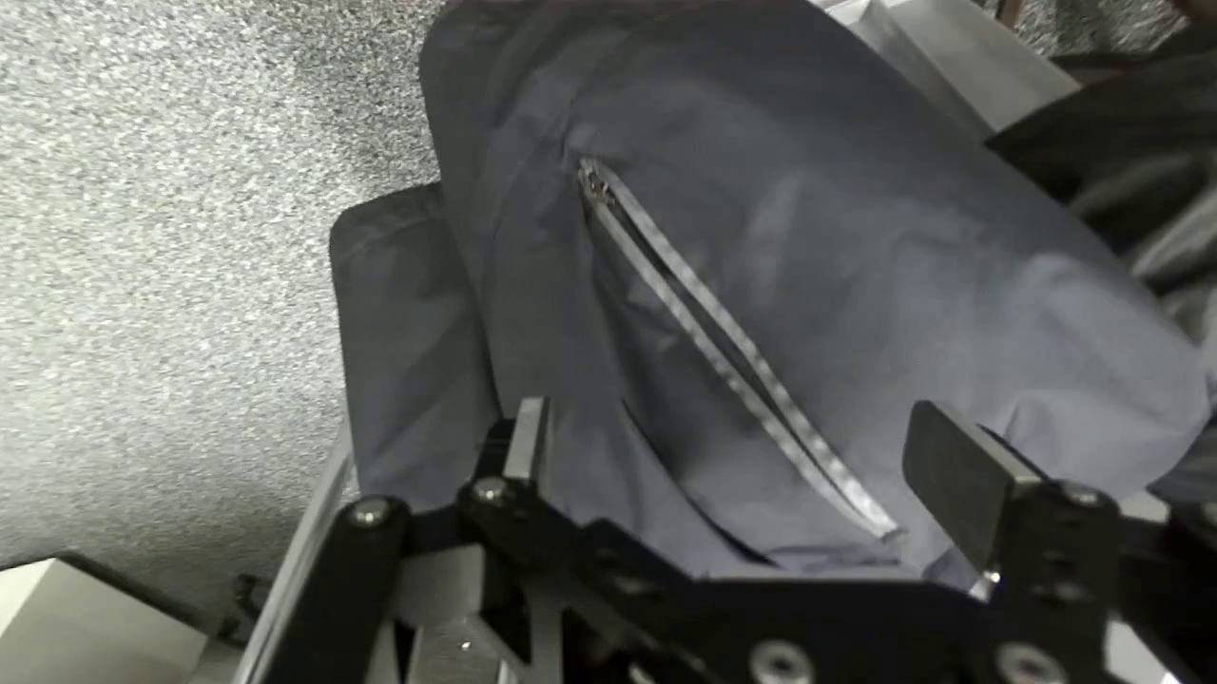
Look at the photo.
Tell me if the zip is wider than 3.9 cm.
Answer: no
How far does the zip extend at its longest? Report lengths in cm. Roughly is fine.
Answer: 18
